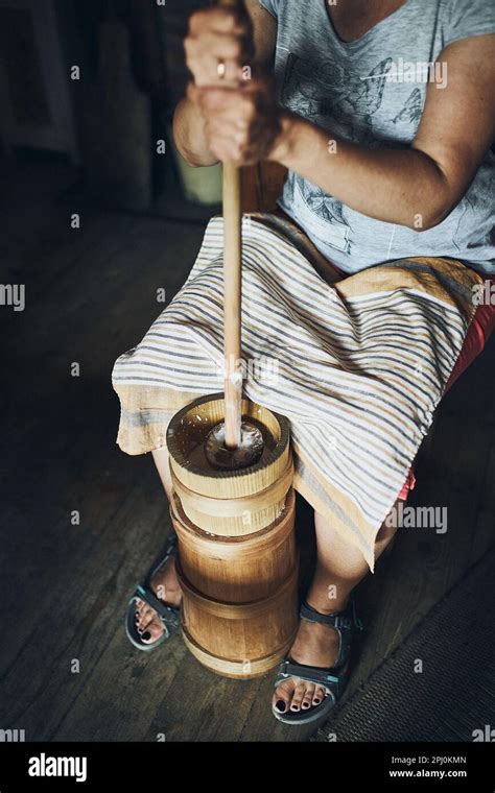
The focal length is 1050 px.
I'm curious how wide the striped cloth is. 0.45 meters.
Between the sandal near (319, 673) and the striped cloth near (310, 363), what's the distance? 0.52 meters.
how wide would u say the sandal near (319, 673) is 0.10 meters.
